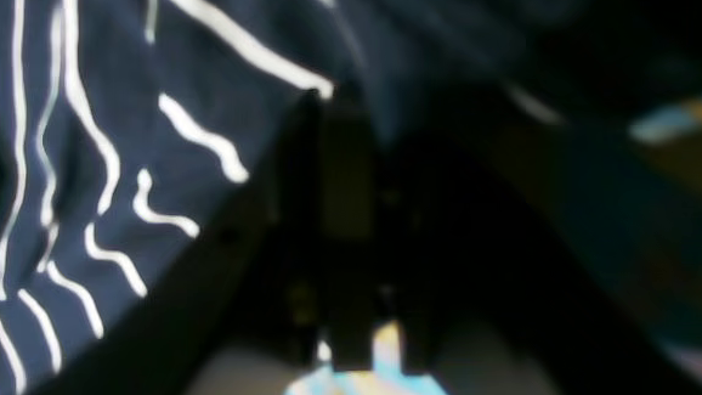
I want to know how far the point at (294, 135) is from the camera.
Answer: 9.9 centimeters
What's the z-distance of the point at (660, 190) from the camera?
Answer: 9.1 centimeters
How far away from the viewer does the point at (552, 20) sit?
Answer: 9.3 centimeters
What distance is the point at (269, 230) from the camera at?
Answer: 8.7 centimeters
Depth reading at the point at (543, 58)?
Answer: 9.5 centimeters
